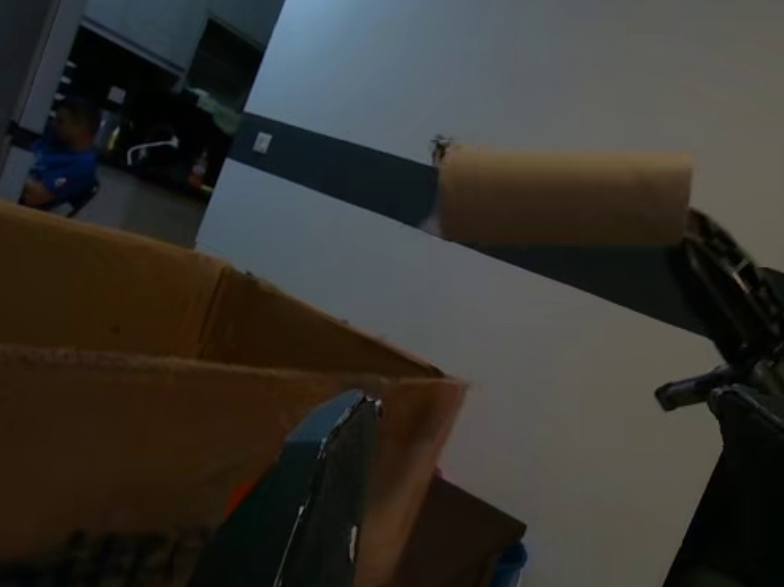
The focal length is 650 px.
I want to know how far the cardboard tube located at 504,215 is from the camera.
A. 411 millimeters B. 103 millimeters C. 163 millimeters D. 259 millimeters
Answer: D.
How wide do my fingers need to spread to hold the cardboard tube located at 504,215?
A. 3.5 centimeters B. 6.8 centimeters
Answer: A.
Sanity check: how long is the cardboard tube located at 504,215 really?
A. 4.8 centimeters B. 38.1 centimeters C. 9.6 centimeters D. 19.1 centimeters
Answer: C.
